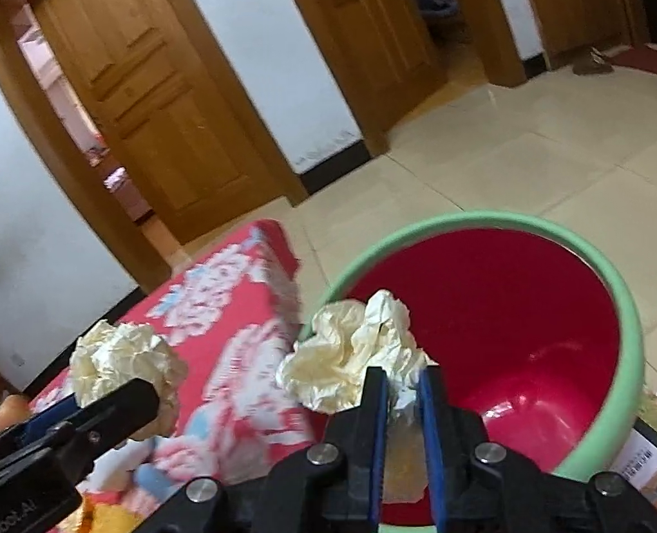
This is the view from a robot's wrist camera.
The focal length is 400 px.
The flat box at <655, 449> and the spot at <176, 237> are 2440 millimeters apart.
The distance from the smaller cream paper wad at <352, 353> to the spot at <267, 262> is 258 millimeters.
The distance from the spot at <291, 114> to the spot at <79, 382> is 1706 millimeters.
The smaller cream paper wad at <352, 353> sits 139 millimeters from the camera.
